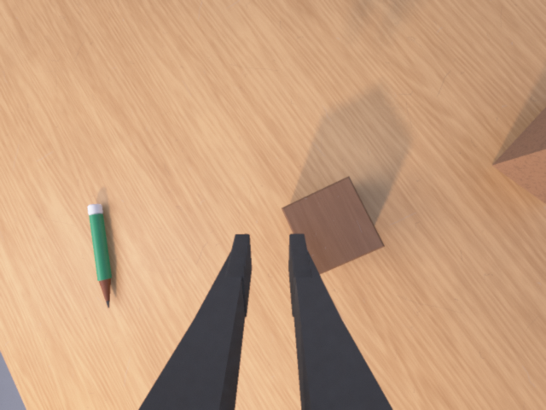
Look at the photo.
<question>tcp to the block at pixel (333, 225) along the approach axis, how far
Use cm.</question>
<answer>Roughly 4.3 centimeters.</answer>
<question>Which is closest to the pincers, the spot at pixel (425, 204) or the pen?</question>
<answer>The spot at pixel (425, 204).</answer>
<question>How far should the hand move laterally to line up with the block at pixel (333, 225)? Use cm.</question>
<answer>3.9 centimeters to the right.</answer>
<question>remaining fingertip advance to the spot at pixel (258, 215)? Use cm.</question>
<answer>Roughly 9.2 centimeters.</answer>
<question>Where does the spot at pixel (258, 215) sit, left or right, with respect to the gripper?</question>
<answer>Left.</answer>
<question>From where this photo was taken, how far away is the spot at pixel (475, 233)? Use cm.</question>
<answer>Roughly 17.8 centimeters.</answer>
